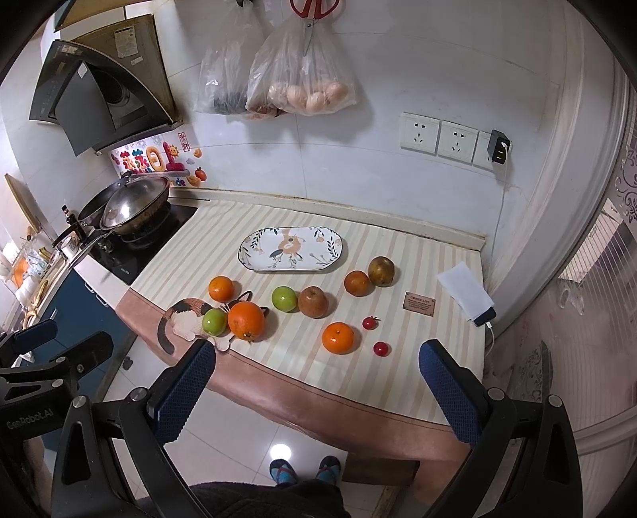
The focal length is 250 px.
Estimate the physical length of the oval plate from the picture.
28.1 cm.
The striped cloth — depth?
42.4 cm.
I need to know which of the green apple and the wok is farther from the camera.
The wok.
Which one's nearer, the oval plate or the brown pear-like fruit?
The brown pear-like fruit.
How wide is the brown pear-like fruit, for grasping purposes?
6.4 cm.
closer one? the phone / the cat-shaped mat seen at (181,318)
The phone.
